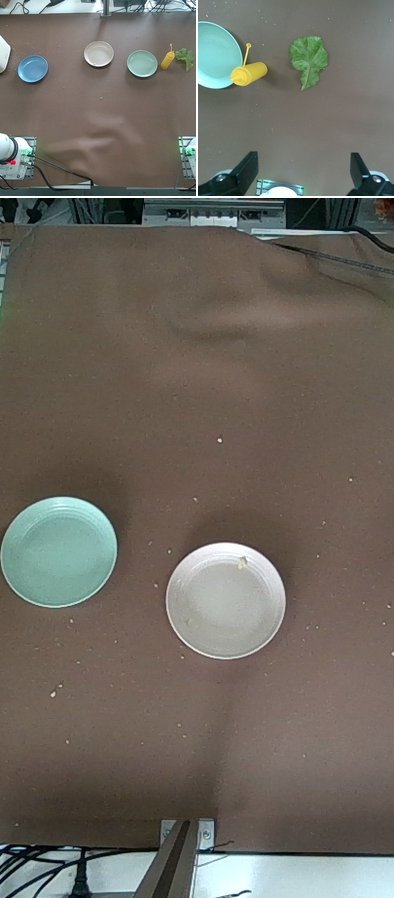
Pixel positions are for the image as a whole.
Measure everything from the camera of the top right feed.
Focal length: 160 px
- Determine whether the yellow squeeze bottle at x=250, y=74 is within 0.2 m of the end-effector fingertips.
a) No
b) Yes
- a
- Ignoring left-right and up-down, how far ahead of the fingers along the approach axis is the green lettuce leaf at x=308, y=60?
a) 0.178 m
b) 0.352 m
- b
